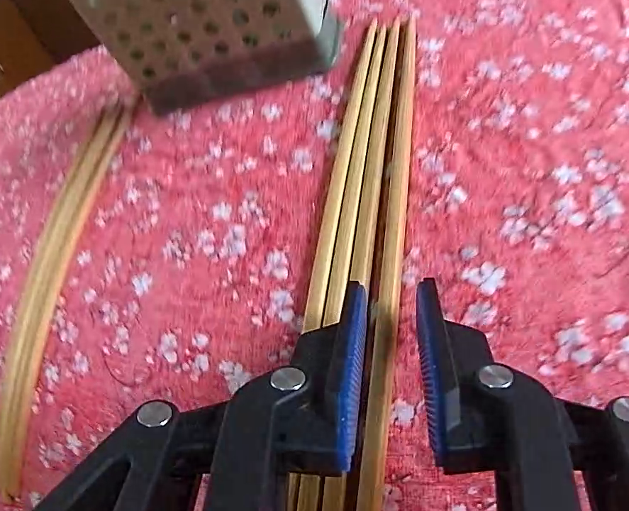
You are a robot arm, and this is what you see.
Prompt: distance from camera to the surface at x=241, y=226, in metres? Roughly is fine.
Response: 0.19 metres.

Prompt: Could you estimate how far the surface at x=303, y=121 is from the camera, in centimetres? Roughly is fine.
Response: 21 centimetres.

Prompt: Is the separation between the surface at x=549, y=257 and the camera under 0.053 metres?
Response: No.

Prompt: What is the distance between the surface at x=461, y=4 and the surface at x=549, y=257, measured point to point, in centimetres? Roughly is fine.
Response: 17 centimetres.

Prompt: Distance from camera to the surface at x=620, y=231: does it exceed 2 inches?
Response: Yes.

